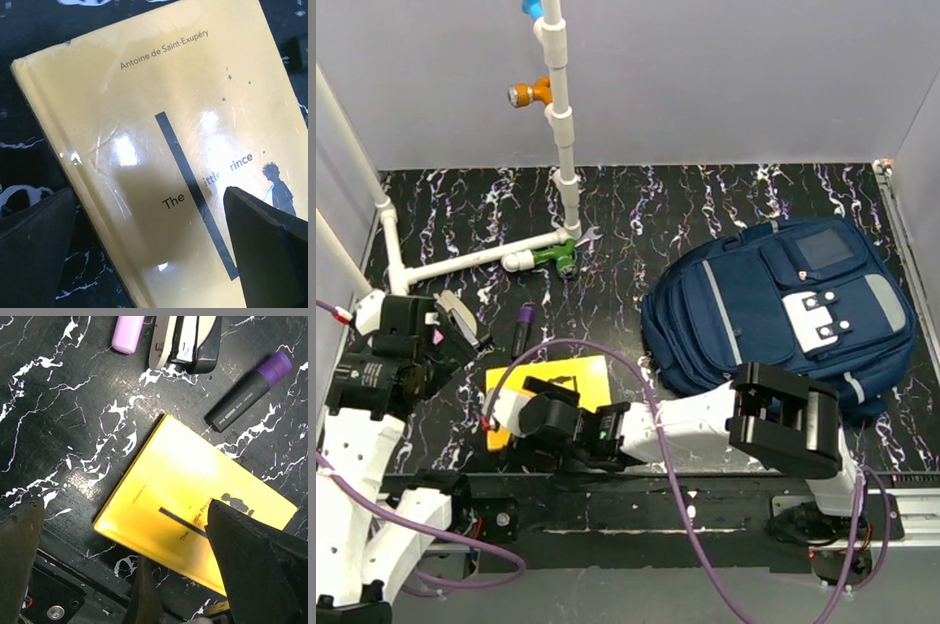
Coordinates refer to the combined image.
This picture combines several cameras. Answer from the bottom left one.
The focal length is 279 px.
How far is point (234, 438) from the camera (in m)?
0.326
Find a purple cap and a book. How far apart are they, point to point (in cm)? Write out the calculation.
Purple cap: at (274, 368), depth ≈ 29.6 cm
Book: at (183, 489), depth ≈ 31.6 cm
Offset across the image ≈ 16.2 cm
Depth offset = 31.6 - 29.6 = 2.0 cm
Total distance = √(offset across the image² + depth offset²) = √(16.2² + 2.0²) = 16.3 cm
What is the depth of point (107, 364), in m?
0.279
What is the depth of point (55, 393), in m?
0.276
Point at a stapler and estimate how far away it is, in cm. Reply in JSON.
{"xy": [187, 338], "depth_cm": 26.3}
